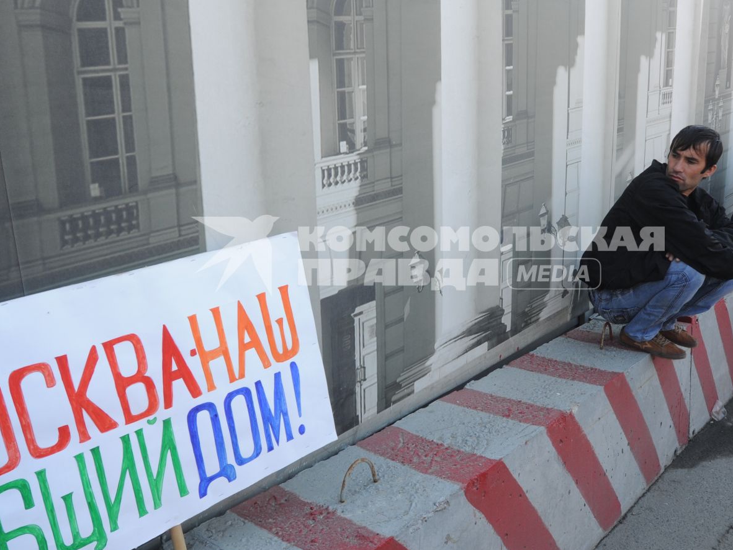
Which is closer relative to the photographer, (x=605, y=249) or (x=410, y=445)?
(x=410, y=445)

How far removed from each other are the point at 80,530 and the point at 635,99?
432 cm

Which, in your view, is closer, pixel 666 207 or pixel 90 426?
pixel 90 426

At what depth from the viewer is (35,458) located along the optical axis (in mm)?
2081

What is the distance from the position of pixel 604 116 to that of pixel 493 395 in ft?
7.01

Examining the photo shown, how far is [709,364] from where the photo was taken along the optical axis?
4.79 meters

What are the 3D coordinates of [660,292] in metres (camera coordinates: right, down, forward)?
(1.55, 0.09, 4.18)

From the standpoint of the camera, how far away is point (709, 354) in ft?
15.8

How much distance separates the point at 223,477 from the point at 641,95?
13.1 ft

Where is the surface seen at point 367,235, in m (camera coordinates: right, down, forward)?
(0.01, -0.16, 3.24)

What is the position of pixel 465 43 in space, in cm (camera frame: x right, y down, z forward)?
(45, -104, 360)

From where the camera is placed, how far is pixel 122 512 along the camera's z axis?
7.39ft

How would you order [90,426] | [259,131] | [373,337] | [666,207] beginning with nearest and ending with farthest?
[90,426], [259,131], [373,337], [666,207]

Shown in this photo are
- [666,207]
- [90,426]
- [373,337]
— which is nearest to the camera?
[90,426]

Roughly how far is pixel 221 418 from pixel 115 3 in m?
1.22

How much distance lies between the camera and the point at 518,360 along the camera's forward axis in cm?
417

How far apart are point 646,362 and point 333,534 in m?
2.18

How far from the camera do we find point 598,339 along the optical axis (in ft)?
14.8

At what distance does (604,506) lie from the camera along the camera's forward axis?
368cm

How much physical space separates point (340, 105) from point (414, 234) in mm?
733

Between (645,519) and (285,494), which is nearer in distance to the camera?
(285,494)

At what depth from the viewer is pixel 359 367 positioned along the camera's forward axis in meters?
3.28

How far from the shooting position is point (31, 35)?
2.12m
